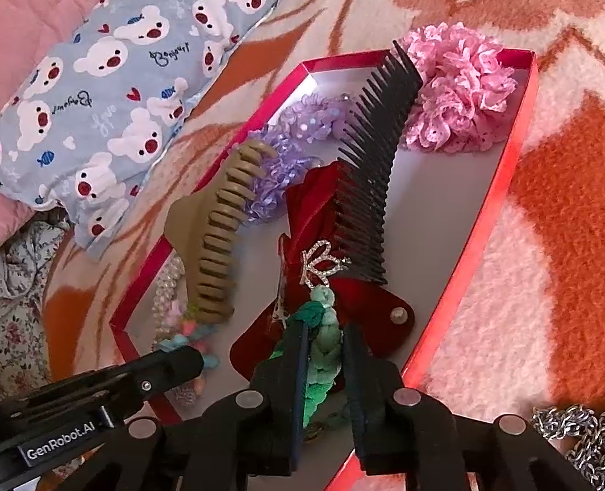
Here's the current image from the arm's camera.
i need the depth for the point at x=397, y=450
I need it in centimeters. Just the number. 6.7
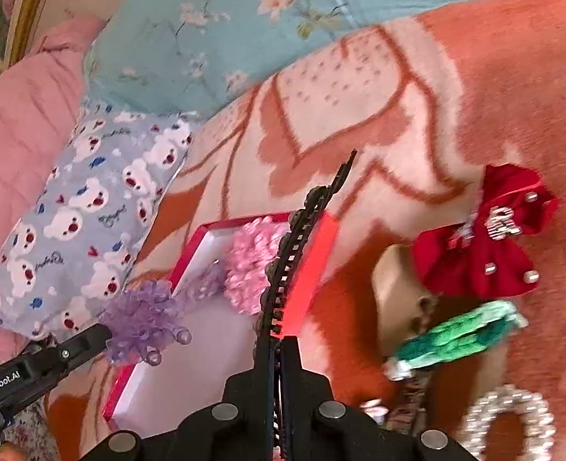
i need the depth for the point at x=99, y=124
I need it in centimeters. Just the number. 61.0
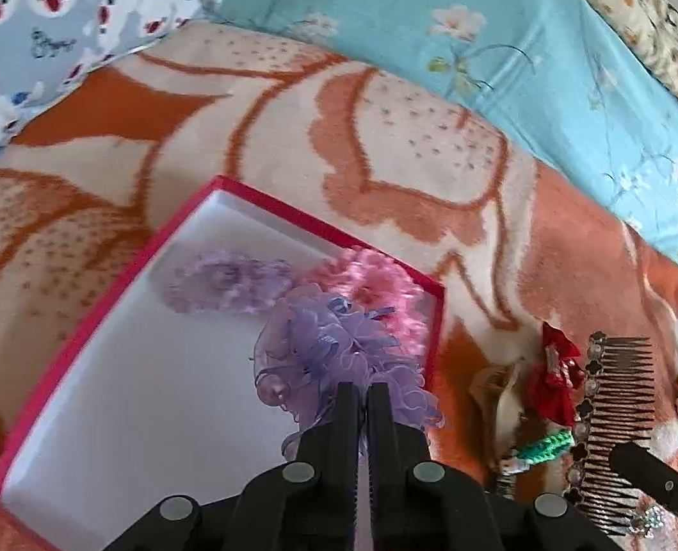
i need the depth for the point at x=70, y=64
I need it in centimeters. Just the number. 28.1
